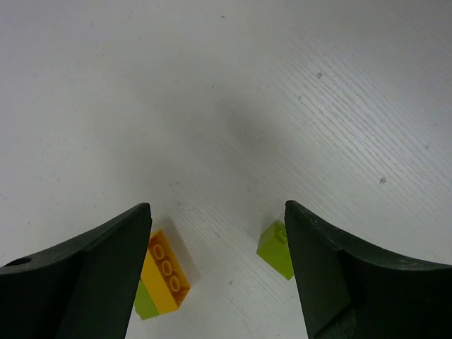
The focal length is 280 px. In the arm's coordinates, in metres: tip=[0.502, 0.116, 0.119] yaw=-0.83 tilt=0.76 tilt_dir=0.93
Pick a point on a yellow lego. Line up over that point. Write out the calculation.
Yellow lego: pixel (165, 282)
Going straight down, the gripper lands at: (239, 181)
Offset right in the image ≈ -0.060 m
Offset up in the image ≈ -0.082 m
Image right, in the arm's axes = (cos(yaw), sin(yaw)) = (cos(-0.83), sin(-0.83)) = (0.675, -0.738)
Image up, in the arm's axes = (-sin(yaw), cos(yaw)) = (0.738, 0.675)
Move = offset right × image right + offset up × image up = -0.060 × (0.675, -0.738) + (-0.082) × (0.738, 0.675) = (-0.101, -0.011) m
New position = tip + move = (0.502, 0.116) + (-0.101, -0.011) = (0.401, 0.105) m
Distance to move = √((-0.101)² + (-0.011)²) = 0.102 m
Already lined up (within 0.02 m)? 0.102 ≥ 0.02, so no
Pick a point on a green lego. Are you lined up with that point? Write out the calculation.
Green lego: pixel (273, 247)
Going straight down, the gripper lands at: (239, 181)
Offset right in the image ≈ 0.029 m
Offset up in the image ≈ -0.044 m
Image right, in the arm's axes = (cos(yaw), sin(yaw)) = (cos(-0.83), sin(-0.83)) = (0.675, -0.738)
Image up, in the arm's axes = (-sin(yaw), cos(yaw)) = (0.738, 0.675)
Move = offset right × image right + offset up × image up = 0.029 × (0.675, -0.738) + (-0.044) × (0.738, 0.675) = (-0.013, -0.051) m
New position = tip + move = (0.502, 0.116) + (-0.013, -0.051) = (0.489, 0.065) m
Distance to move = √((-0.013)² + (-0.051)²) = 0.053 m
Lined up (within 0.02 m)? 0.053 ≥ 0.02, so no
